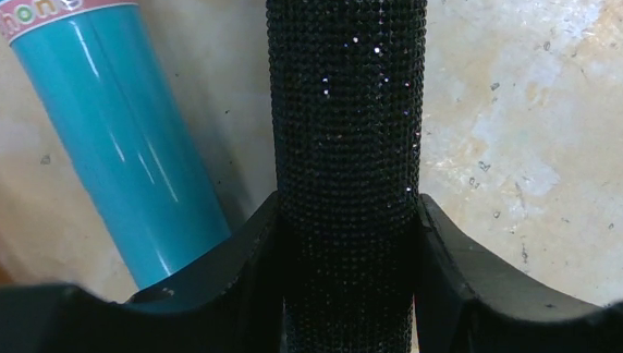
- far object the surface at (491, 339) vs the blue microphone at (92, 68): the blue microphone at (92, 68)
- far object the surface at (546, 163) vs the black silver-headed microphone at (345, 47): the surface at (546, 163)
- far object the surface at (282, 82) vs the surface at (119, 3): the surface at (119, 3)
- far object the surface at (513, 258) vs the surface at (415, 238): the surface at (513, 258)
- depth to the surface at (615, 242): 16.7cm
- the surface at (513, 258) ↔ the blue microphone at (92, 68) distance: 15.2cm
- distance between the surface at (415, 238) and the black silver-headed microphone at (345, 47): 5.2cm
